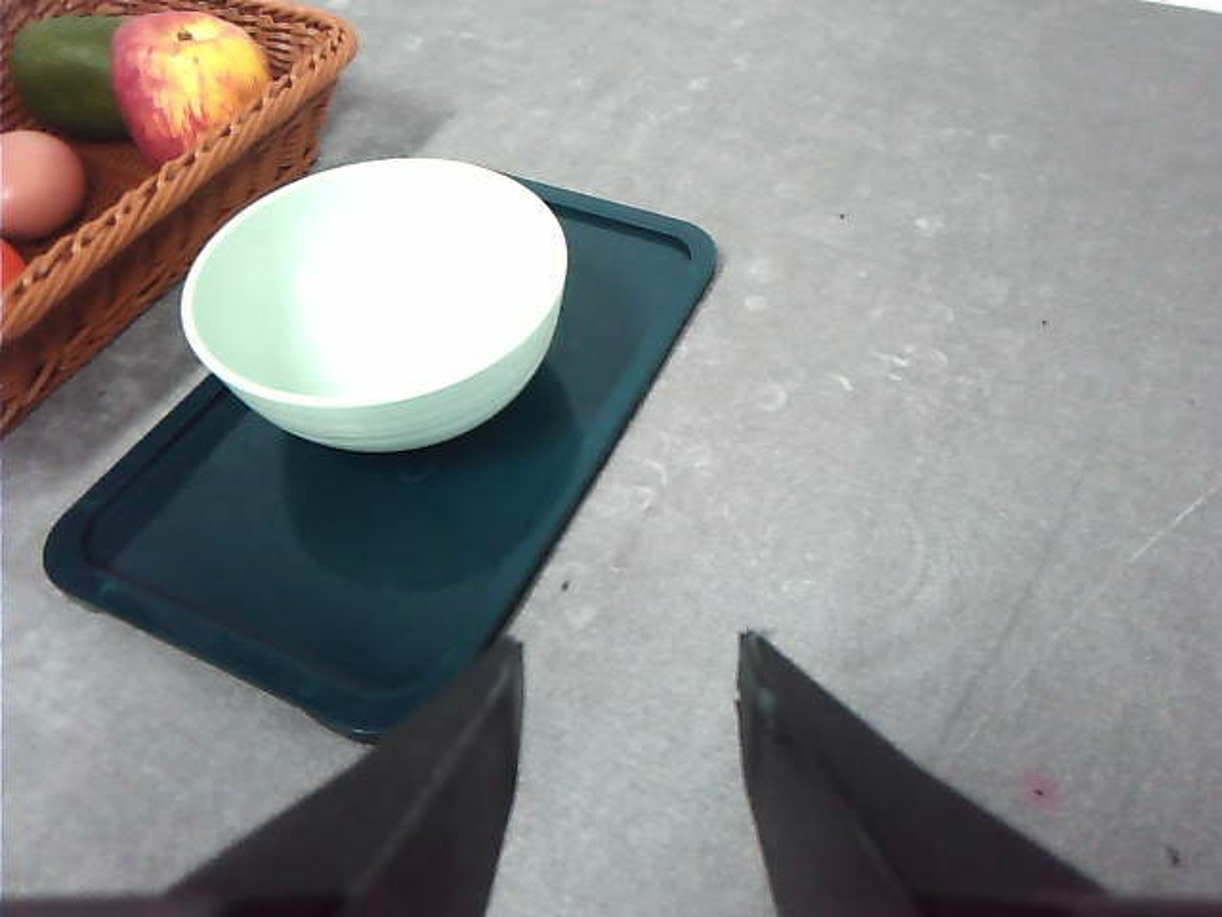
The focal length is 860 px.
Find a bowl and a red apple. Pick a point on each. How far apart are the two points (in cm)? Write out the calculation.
Bowl: pixel (375, 304), depth ≈ 34.9 cm
Red apple: pixel (188, 67), depth ≈ 37.3 cm
Difference across the image ≈ 13.7 cm
Depth difference = 37.3 - 34.9 = 2.4 cm
Straight-line distance = sqrt(difference across the image^2 + depth difference^2) = sqrt(13.7^2 + 2.4^2) = 13.9 cm
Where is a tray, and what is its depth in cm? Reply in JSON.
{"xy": [337, 577], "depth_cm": 29.7}
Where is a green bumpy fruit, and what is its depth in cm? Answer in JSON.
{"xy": [62, 56], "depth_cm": 40.6}
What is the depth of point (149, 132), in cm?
38.4
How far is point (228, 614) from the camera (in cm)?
28.9
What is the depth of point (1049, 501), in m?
0.32
